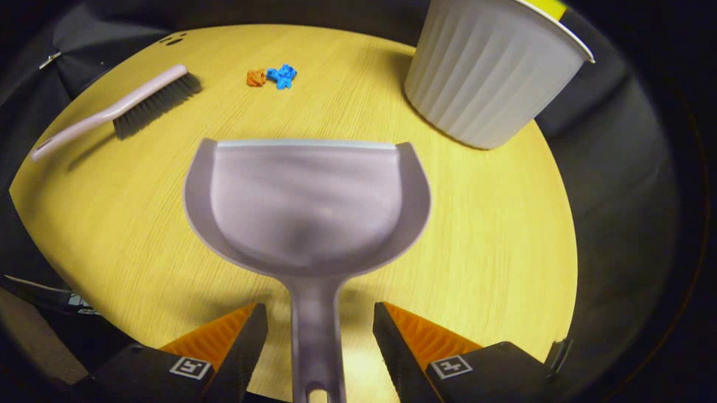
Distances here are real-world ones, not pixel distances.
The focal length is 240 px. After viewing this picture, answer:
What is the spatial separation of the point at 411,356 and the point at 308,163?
0.200 meters

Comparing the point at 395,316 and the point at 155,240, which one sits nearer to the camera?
the point at 395,316

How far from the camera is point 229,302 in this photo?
0.155m

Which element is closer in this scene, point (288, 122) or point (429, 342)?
point (429, 342)

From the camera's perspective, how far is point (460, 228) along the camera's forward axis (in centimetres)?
23.3

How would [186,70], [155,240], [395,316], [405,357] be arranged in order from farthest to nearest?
[186,70]
[155,240]
[395,316]
[405,357]

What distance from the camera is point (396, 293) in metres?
0.189

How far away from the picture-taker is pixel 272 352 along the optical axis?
143mm

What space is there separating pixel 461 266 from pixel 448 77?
227mm

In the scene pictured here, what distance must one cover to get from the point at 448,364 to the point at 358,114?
30.0cm

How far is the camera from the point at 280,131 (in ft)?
0.823

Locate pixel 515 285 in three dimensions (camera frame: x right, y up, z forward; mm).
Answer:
(187, -104, 214)

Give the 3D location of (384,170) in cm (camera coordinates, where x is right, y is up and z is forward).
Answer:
(2.7, 3.5, 23.7)

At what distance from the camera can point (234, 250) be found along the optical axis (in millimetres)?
166

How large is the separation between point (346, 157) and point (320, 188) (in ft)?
0.157

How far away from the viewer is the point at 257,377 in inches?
5.00

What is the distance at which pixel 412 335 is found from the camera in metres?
0.102

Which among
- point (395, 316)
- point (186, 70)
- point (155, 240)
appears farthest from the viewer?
point (186, 70)

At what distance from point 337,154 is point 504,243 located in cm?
22.0

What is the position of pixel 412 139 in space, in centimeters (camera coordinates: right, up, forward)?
(6.9, 8.7, 28.3)

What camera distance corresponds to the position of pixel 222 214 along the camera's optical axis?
184 mm

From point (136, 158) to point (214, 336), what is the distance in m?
0.272

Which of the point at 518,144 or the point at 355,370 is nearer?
the point at 355,370
